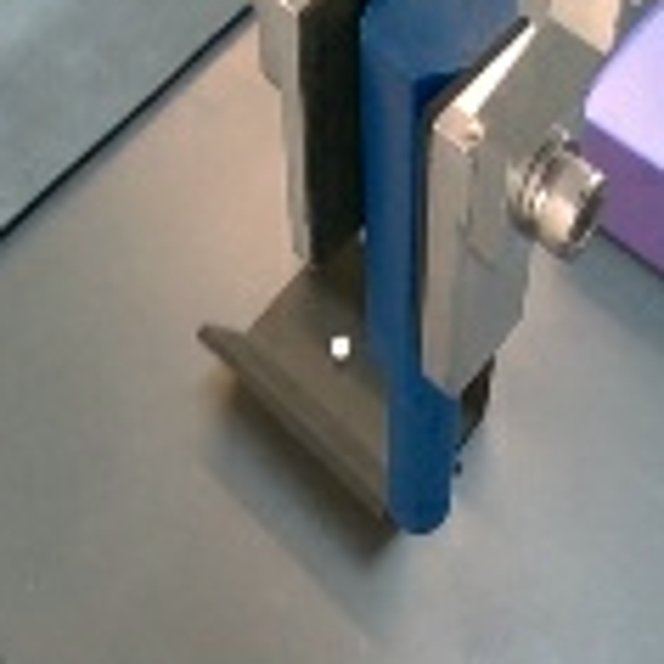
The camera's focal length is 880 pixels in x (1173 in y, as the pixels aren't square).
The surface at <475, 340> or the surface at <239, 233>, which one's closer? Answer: The surface at <475, 340>
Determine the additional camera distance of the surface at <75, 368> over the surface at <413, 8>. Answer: 34.7 cm
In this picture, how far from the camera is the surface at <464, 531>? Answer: 42.4 cm
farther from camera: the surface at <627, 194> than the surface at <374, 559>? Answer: Yes
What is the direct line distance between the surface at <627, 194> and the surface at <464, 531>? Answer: 17.2 cm
